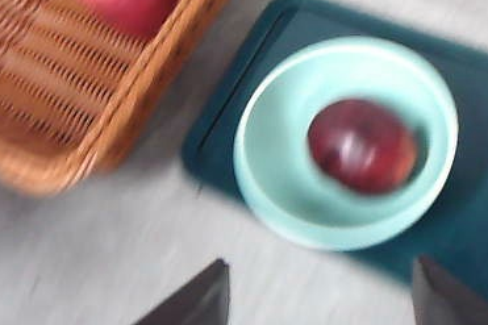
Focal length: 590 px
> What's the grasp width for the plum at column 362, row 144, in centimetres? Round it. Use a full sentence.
In reality, the plum at column 362, row 144 is 6 centimetres wide.
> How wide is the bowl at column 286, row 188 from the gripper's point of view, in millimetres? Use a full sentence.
To grasp the bowl at column 286, row 188, the gripper must open about 118 millimetres.
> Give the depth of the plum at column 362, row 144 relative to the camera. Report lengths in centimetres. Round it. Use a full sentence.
From the lens, the plum at column 362, row 144 is about 31 centimetres away.
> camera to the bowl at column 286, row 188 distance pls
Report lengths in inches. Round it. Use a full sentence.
In camera coordinates, the bowl at column 286, row 188 has a depth of 14 inches.
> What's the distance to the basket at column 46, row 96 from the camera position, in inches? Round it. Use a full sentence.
The basket at column 46, row 96 lies at roughly 17 inches from the camera.
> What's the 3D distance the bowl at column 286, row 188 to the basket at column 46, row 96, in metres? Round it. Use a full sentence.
The distance of the bowl at column 286, row 188 from the basket at column 46, row 96 is about 0.21 metres.
